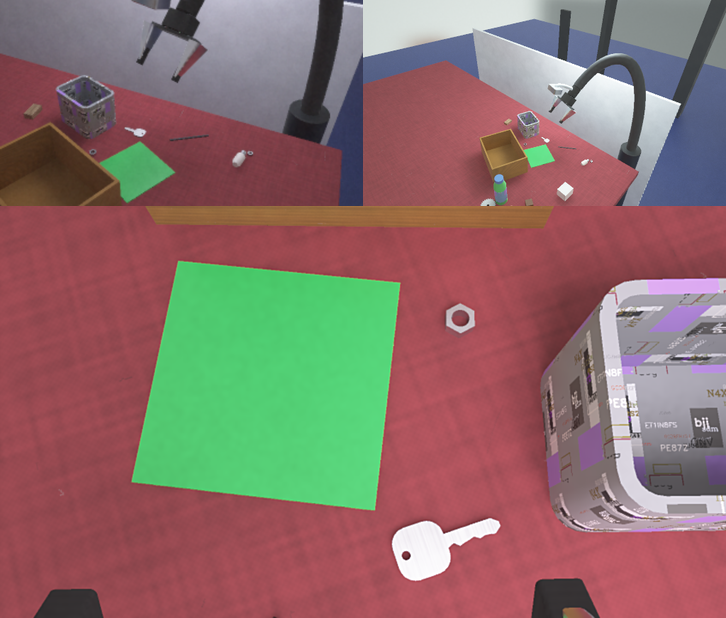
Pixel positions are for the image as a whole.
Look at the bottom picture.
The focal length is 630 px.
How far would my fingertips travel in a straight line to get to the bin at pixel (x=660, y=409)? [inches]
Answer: I'd put it at 8.6 inches.
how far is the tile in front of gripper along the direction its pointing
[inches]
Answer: Approximately 6.9 inches.
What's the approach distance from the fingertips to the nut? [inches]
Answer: 7.7 inches more.
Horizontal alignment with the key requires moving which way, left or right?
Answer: I'm going with right.
